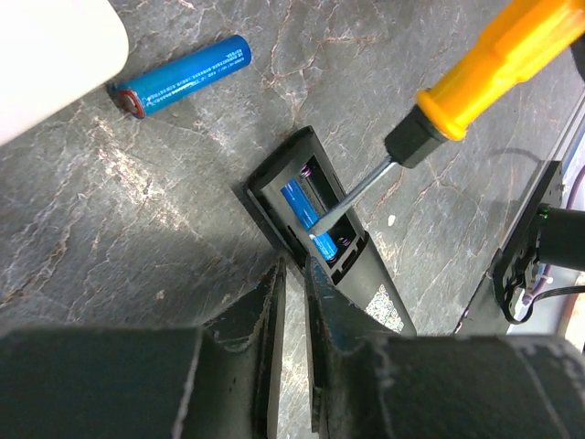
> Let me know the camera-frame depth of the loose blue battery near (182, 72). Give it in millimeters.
Approximately 103 mm.
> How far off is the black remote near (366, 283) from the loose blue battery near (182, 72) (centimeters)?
I get 12.3 cm.
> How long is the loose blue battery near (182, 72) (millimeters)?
It comes to about 44 mm.
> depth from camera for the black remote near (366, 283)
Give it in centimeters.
The depth is 17.5 cm.
